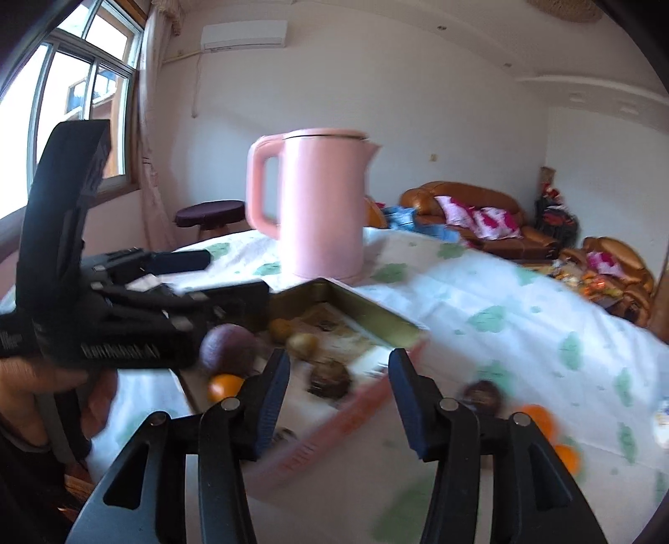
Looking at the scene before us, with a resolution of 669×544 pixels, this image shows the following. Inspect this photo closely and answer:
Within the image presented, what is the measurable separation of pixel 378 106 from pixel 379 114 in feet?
0.314

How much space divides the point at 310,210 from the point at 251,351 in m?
0.211

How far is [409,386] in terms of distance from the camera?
3.55 inches

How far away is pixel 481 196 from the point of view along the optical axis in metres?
2.602

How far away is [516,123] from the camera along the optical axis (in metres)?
2.509

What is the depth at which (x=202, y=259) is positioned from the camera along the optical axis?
0.192 meters

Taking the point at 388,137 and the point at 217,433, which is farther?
the point at 388,137

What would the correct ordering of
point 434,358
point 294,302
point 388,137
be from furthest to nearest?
point 388,137 → point 294,302 → point 434,358

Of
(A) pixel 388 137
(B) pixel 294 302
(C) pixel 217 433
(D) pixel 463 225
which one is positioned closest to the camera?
(C) pixel 217 433

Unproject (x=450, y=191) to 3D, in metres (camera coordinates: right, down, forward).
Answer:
(1.242, -1.058, 2.486)

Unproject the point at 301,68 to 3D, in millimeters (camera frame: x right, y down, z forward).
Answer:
(-345, -2074, 1743)

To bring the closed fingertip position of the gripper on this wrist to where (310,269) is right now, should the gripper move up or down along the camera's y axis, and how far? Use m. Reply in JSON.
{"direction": "up", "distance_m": 0.064}

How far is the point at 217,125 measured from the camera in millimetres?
1794

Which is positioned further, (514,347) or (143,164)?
(143,164)

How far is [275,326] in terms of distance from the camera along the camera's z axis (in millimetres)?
256

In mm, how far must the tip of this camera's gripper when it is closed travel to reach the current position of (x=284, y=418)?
96

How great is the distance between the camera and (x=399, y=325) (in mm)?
247

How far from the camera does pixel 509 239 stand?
231.0 cm

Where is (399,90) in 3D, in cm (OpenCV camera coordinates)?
(65.8, -209.9, 206.7)

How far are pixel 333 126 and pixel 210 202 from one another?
1.362m

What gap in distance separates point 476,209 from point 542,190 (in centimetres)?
179.9

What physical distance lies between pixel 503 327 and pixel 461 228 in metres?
2.047

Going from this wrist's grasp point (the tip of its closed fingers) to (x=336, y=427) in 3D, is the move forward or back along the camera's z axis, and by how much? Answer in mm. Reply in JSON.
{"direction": "forward", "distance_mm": 22}

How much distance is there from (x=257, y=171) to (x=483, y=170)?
11.209ft

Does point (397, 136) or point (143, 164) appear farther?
point (397, 136)

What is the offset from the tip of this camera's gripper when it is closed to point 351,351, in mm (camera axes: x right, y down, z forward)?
(13, 29, 129)

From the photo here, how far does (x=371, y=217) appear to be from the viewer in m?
1.291
